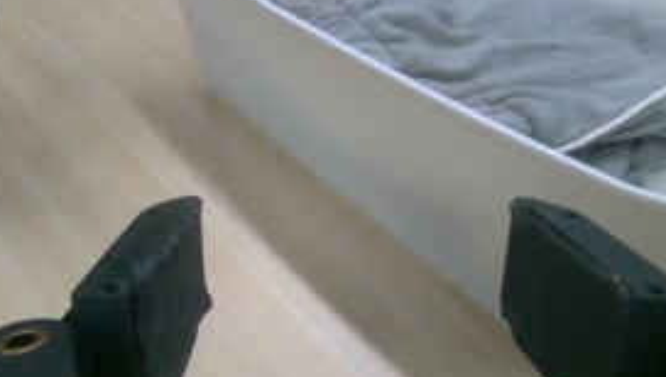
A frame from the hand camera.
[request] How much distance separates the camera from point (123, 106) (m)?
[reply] 0.296 metres.
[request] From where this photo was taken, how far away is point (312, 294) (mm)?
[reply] 212 millimetres.
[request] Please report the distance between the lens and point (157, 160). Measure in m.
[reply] 0.266 metres.
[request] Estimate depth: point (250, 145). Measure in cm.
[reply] 27.1 centimetres.
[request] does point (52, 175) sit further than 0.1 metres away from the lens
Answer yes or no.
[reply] Yes.
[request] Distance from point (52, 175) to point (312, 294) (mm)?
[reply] 150 millimetres.
